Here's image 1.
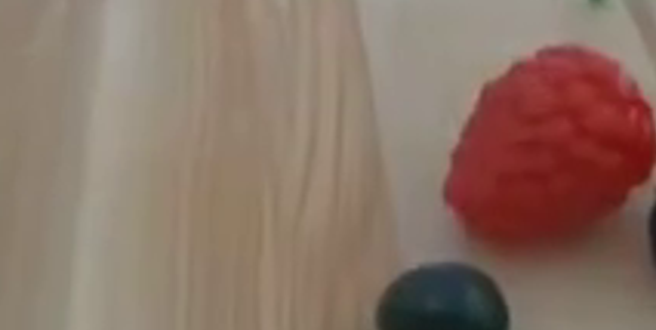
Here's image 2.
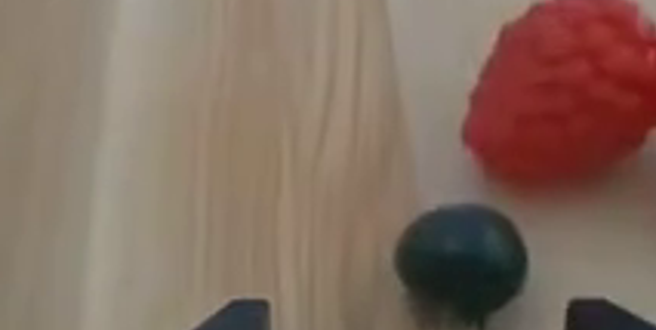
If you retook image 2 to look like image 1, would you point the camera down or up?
up
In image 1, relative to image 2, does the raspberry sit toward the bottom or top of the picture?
bottom
